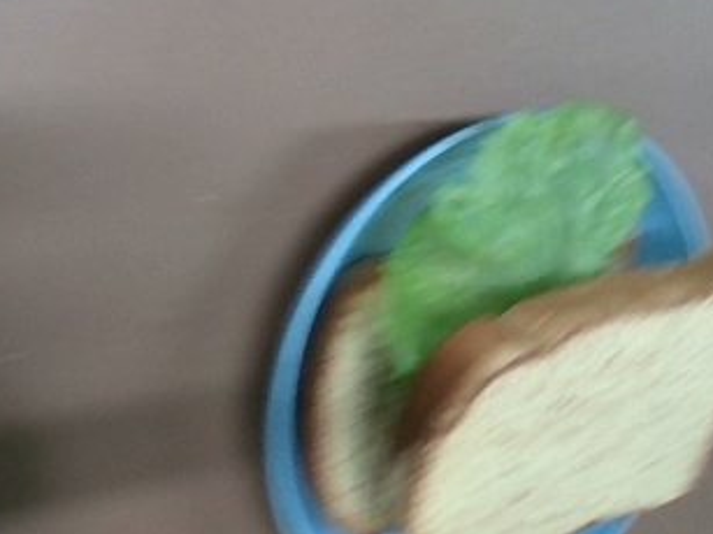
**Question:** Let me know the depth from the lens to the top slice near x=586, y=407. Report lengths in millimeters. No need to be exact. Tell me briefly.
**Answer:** 290 millimeters or so.

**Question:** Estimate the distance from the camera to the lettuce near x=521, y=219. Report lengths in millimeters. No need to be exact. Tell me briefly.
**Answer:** The lettuce near x=521, y=219 sits about 300 millimeters away.

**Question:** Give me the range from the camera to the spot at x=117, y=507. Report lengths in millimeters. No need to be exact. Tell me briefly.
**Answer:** Estimated at 288 millimeters.

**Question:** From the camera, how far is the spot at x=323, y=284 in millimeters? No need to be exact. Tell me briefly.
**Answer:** The spot at x=323, y=284 sits about 296 millimeters away.

